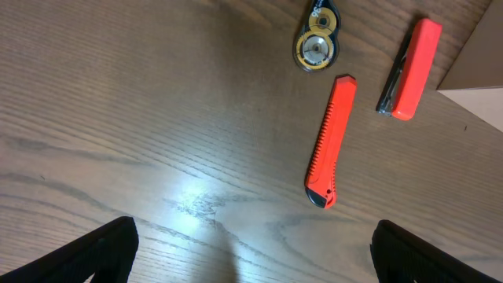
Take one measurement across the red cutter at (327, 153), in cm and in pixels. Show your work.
Actual span ≈ 14.3 cm
Edge pixels: (318, 205), (341, 77)
Span in the image = √((341 - 318)² + (205 - 77)²) = 130 px
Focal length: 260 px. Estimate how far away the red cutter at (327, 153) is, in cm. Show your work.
Distance = focal length × actual span / span in the image = 260 × 14.3 / 130 = 28.6 cm
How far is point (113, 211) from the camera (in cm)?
28.9
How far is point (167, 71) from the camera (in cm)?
27.0
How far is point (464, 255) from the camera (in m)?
0.33
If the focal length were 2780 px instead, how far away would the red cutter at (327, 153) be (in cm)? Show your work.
Distance = focal length × actual span / span in the image = 2780 × 14.3 / 130 = 305.8 cm
